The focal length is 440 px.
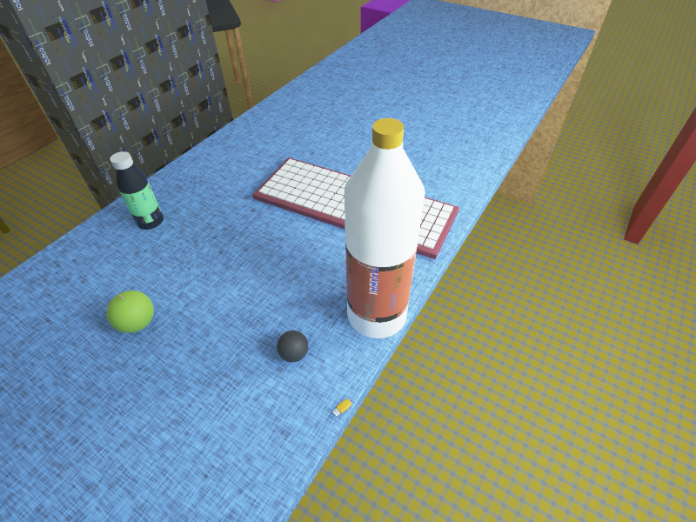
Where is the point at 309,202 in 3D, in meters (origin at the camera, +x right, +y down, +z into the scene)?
(-0.070, -0.106, 0.800)

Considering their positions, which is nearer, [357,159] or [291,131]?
[357,159]

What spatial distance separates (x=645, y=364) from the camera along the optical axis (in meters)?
1.34

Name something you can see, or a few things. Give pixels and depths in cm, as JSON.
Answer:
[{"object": "ball", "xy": [292, 346], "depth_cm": 57.6}, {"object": "bottle", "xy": [382, 233], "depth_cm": 47.2}]

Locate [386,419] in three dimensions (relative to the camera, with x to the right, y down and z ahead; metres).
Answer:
(0.109, 0.446, 1.241)

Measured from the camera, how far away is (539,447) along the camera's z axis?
1.19 m

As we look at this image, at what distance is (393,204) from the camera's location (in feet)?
1.48

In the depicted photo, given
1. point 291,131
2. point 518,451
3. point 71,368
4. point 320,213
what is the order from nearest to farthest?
point 71,368
point 320,213
point 291,131
point 518,451

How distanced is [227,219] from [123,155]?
19.2 cm

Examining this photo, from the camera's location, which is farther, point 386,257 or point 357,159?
point 357,159

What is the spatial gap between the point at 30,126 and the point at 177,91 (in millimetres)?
899

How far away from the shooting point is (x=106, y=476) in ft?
1.68

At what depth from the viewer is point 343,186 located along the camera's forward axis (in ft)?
2.72

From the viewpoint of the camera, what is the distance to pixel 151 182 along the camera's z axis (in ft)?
2.86

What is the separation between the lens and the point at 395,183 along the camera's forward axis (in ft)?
1.45

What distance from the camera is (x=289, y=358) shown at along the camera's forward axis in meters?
0.58

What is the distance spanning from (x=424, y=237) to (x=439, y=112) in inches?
17.08

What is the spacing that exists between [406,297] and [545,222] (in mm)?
1386
